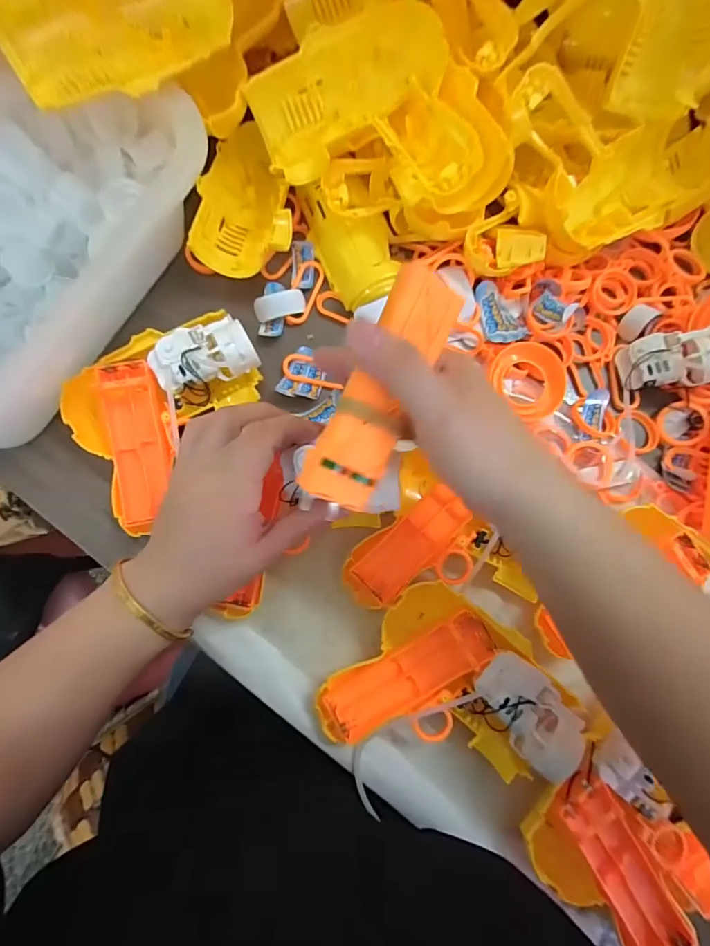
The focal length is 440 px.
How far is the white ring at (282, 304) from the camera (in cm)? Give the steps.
Opposite edges: (254, 312), (305, 299)
True size ≈ 4.1 cm
Apparent size = √((305 − 254)² + (312 − 299)²) = 53 px
Distance from the camera = focal length × true size ÷ apparent size = 440 × 4.1 ÷ 53 = 34.0 cm
